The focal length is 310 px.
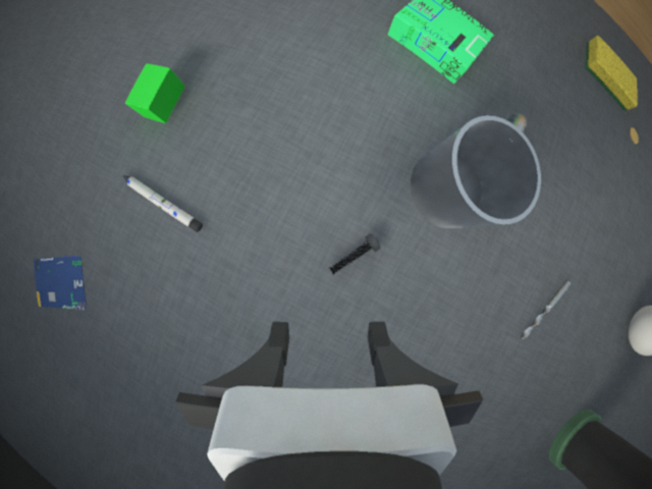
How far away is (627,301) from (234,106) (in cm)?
51.7

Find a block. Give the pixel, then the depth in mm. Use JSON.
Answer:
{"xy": [156, 93], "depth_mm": 203}

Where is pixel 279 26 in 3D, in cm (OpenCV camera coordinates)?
(-4.4, -20.8, 24.1)

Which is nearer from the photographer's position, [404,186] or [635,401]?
[404,186]

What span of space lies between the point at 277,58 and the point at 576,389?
1.632ft

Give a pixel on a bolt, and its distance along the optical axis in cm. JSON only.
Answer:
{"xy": [357, 253], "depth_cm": 23.7}

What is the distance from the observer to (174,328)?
0.243 meters

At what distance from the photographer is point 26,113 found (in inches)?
9.03

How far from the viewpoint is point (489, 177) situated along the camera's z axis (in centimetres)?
22.9

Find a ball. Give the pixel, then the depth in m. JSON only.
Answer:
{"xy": [642, 331], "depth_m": 0.225}

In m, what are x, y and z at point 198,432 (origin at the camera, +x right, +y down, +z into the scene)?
(-0.126, 0.185, 0.245)

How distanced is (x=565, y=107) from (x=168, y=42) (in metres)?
0.440

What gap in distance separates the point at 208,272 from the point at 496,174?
25.1cm

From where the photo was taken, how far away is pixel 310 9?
0.241 meters

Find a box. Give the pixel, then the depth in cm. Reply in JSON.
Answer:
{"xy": [440, 35], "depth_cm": 21.4}

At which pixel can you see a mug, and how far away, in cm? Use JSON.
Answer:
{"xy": [483, 172], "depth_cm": 23.6}

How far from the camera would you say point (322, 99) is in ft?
0.800

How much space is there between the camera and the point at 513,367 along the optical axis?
256 millimetres

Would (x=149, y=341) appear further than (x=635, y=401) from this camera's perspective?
No

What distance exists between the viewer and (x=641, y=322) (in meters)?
0.231

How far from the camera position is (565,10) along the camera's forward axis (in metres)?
0.253

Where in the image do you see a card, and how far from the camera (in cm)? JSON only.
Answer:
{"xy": [60, 282], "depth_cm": 23.6}
